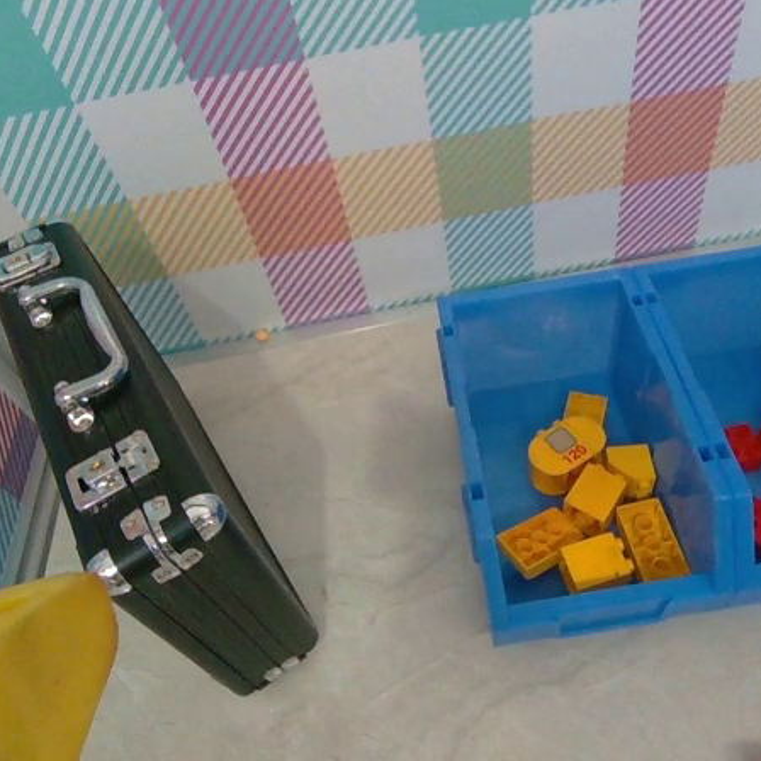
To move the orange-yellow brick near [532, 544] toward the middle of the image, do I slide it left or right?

left

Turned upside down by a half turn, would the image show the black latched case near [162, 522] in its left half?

no

